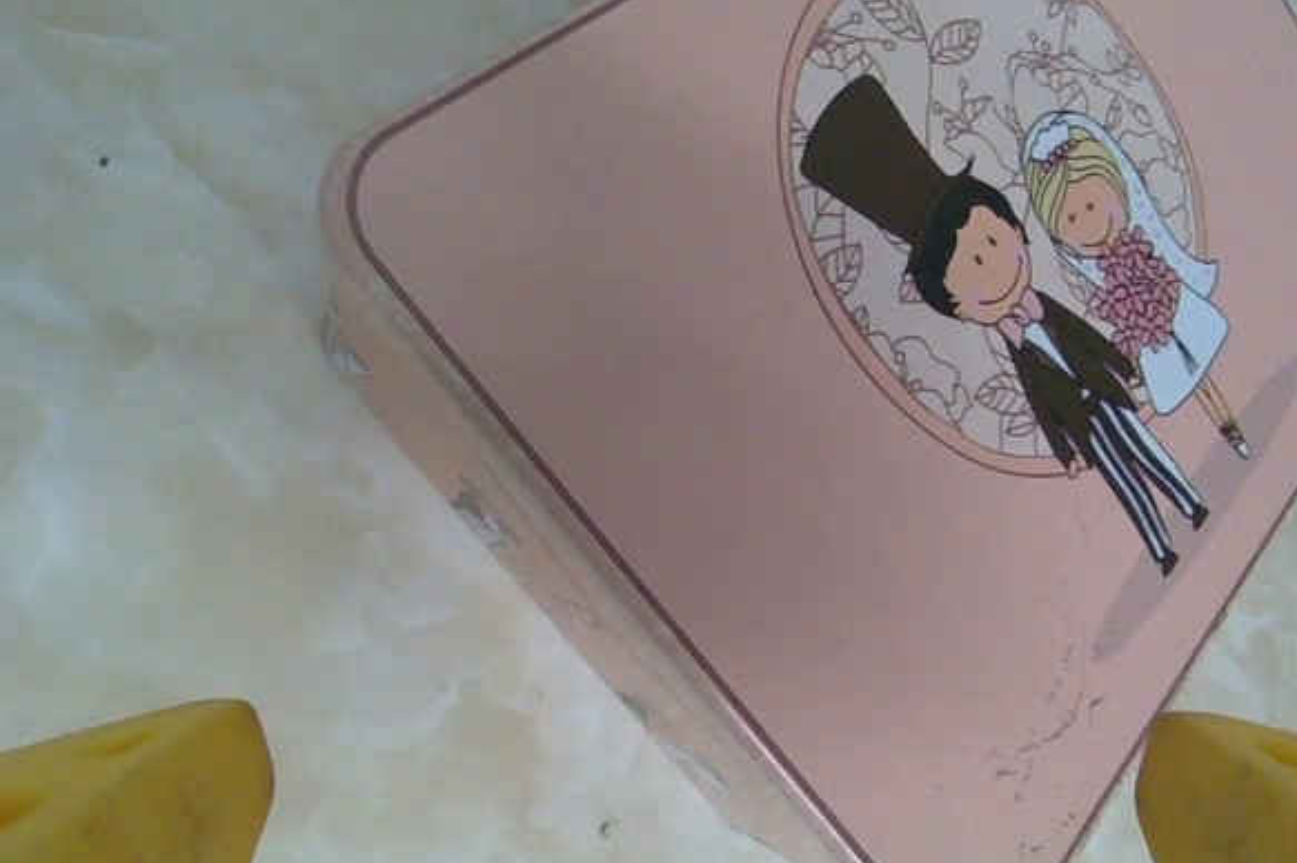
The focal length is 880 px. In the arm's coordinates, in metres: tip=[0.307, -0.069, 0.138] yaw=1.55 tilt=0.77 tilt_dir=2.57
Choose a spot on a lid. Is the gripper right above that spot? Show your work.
Lid: pixel (735, 450)
Going straight down, the gripper lands at: (457, 663)
Error right in the picture ≈ 0.026 m
Error up in the picture ≈ 0.040 m
Picture right, in the arm's axes = (cos(yaw), sin(yaw)) = (cos(1.55), sin(1.55)) = (0.021, 1.000)
Picture up, in the arm's axes = (-sin(yaw), cos(yaw)) = (-1.000, 0.021)
Move = error right × picture right + error up × picture up = 0.026 × (0.021, 1.000) + 0.040 × (-1.000, 0.021) = (-0.039, 0.027) m
Target = tip + move = (0.307, -0.069) + (-0.039, 0.027) = (0.268, -0.042) m
Length of the move = √((-0.039)² + 0.027²) = 0.047 m
Lined up (within 0.02 m)? 0.047 ≥ 0.02, so no
